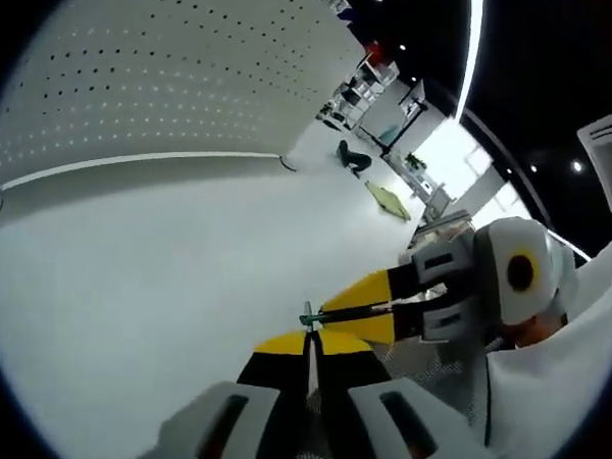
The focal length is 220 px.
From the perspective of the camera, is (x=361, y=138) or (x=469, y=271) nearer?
(x=469, y=271)

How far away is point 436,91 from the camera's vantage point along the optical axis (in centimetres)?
372.6

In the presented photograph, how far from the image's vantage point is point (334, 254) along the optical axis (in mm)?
413

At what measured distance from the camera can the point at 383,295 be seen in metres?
0.126

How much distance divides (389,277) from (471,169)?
588.9cm

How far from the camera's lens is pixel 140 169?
259mm

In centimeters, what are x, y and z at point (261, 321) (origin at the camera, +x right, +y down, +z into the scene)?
(-5.3, 11.0, 23.8)

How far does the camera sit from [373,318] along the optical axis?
122 mm

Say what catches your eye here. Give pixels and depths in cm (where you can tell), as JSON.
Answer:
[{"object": "white table", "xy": [129, 286], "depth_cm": 16.4}, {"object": "small green hook assembly", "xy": [306, 317]}, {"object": "mounting plate", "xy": [159, 72], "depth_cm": 18.1}]

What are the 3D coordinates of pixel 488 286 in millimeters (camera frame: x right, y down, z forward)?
(134, 42, 112)

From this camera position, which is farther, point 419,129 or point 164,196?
point 419,129

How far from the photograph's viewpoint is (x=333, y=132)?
130.3 centimetres

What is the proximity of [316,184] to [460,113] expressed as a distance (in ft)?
16.286

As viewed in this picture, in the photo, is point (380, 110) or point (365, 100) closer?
point (365, 100)

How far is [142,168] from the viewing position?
263mm

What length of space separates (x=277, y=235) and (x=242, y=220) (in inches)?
2.55

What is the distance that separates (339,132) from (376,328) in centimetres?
156.4

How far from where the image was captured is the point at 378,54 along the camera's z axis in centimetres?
328.1
